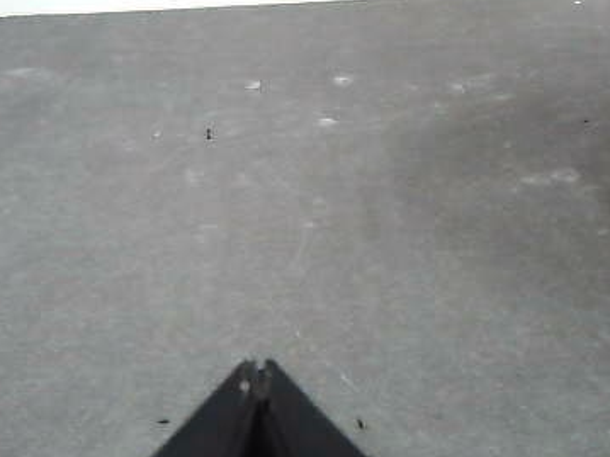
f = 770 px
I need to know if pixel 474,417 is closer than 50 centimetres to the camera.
yes

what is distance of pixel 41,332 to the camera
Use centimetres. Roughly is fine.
Close to 32 centimetres.

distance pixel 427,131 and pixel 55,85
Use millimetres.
Best guess: 277 millimetres.

